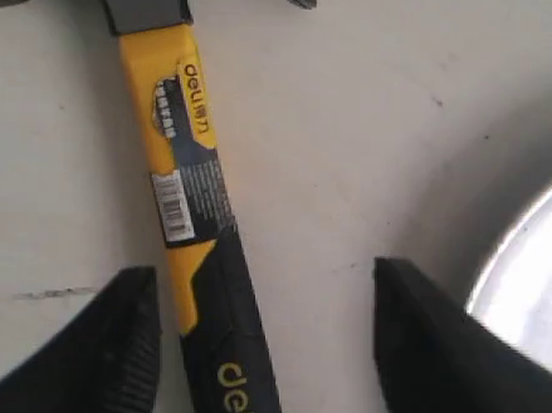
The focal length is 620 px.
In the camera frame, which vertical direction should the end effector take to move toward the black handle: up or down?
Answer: down
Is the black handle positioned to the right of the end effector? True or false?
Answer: false
